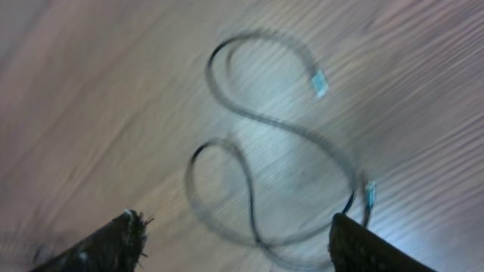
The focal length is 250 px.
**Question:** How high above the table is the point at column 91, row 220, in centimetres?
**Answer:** 0.0 centimetres.

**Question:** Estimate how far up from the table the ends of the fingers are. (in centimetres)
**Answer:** 25.7 centimetres.

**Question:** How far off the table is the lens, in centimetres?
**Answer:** 34.5 centimetres.

